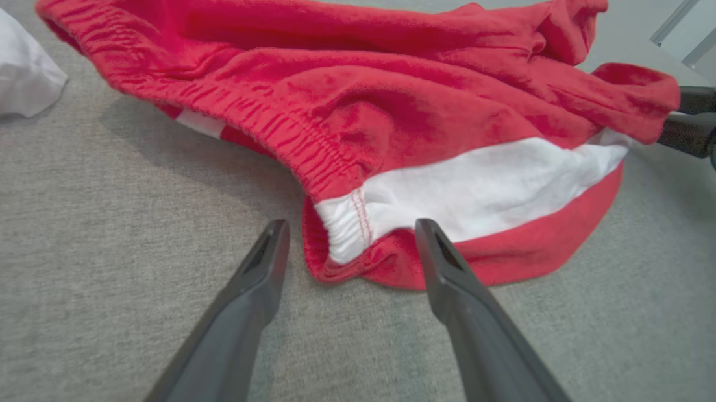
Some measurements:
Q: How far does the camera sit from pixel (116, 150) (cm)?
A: Estimated at 13.6 cm.
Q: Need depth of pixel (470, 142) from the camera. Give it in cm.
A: About 12.5 cm.
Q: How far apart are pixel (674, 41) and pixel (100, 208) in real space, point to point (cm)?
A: ~154.3 cm
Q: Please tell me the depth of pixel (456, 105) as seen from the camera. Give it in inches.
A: It's 4.6 in away.
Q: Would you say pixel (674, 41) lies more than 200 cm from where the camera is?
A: nope
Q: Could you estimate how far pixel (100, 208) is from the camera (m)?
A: 0.121 m or so.
